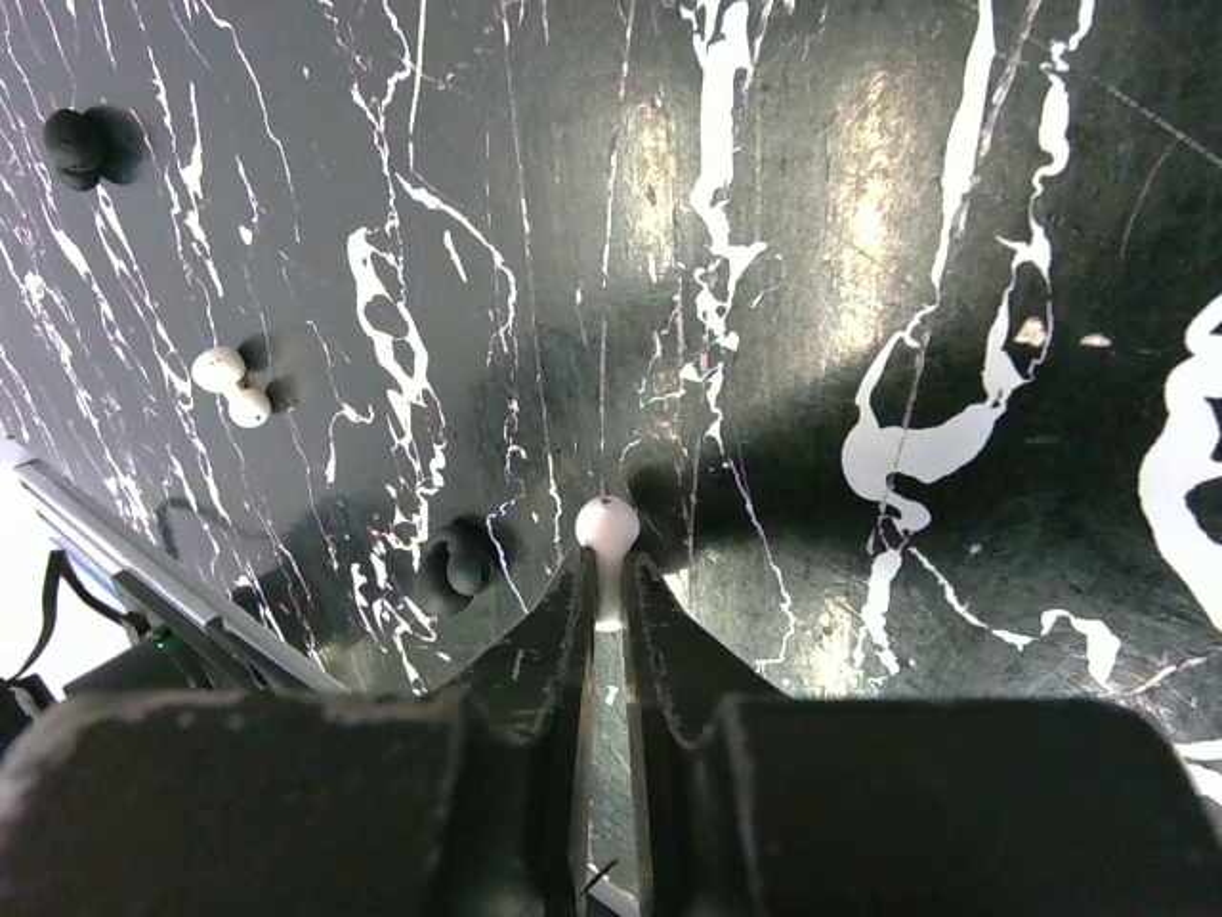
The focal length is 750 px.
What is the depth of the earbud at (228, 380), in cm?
22.8
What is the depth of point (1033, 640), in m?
0.113
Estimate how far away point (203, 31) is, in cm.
18.2
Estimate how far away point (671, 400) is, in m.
0.138
